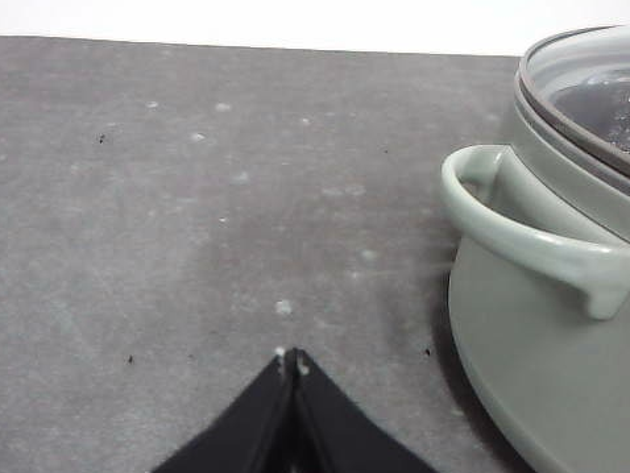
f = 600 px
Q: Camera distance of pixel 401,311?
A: 33.4cm
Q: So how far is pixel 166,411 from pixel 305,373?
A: 16.8cm
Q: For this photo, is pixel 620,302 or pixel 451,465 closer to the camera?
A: pixel 620,302
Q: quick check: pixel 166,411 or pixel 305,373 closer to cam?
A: pixel 305,373
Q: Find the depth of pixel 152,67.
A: 64.9cm
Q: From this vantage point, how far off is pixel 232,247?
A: 37.4cm
